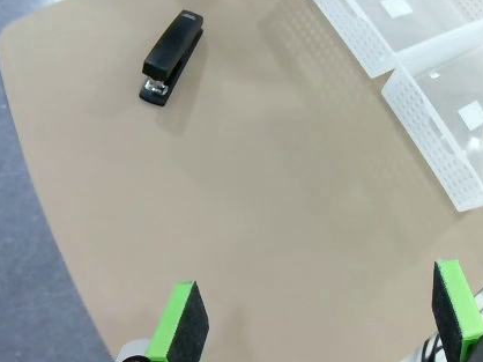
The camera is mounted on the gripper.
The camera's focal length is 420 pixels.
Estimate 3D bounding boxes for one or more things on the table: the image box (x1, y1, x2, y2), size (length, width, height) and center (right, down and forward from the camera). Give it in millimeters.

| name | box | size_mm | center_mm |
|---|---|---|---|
| black stapler | [140, 10, 203, 106] | [109, 39, 60] | [-77, -142, 463] |

